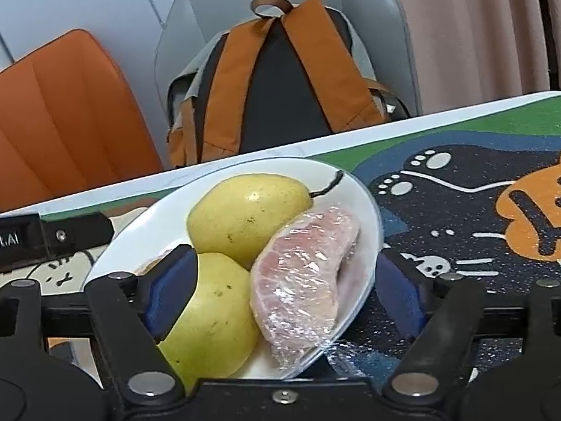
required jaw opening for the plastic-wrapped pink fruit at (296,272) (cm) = 4
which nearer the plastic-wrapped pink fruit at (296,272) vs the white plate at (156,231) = plastic-wrapped pink fruit
